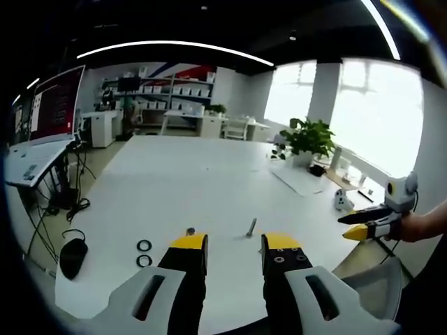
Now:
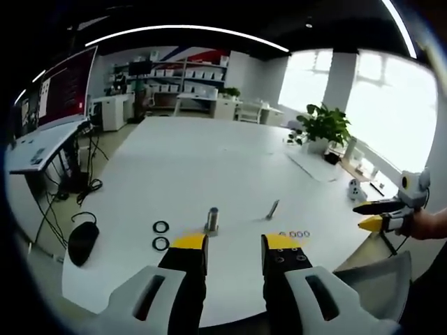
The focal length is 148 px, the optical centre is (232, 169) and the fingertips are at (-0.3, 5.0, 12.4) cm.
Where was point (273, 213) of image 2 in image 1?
[252, 231]
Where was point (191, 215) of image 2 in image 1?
[173, 234]
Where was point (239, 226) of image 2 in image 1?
[220, 244]
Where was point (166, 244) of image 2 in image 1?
[149, 262]
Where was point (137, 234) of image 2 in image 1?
[123, 251]
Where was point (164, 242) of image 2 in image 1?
[147, 260]
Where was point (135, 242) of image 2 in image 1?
[121, 259]
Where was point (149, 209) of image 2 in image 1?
[134, 228]
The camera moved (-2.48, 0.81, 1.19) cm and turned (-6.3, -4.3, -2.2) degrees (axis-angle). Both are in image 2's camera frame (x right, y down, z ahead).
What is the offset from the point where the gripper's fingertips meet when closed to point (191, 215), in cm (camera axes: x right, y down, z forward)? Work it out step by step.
Match in image 1: (173, 234)
Lens distortion: too large to triangulate
Estimated depth ≈ 32.1 cm
Right of the camera ≈ -9.4 cm
Down from the camera ≈ 10.5 cm
From the fingertips = (right, down, depth) - fingertips = (-9.4, 10.5, 32.1) - (-0.3, 5.0, 12.4) = (-9.1, 5.5, 19.7) cm
Is that point where the fingertips would close? no
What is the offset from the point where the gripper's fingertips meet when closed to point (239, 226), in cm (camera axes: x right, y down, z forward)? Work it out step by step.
Match in image 1: (220, 244)
Lens distortion: too large to triangulate
Estimated depth ≈ 32.0 cm
Right of the camera ≈ 1.5 cm
Down from the camera ≈ 12.9 cm
From the fingertips = (right, down, depth) - fingertips = (1.5, 12.9, 32.0) - (-0.3, 5.0, 12.4) = (1.8, 7.9, 19.6) cm
Is that point where the fingertips would close? no
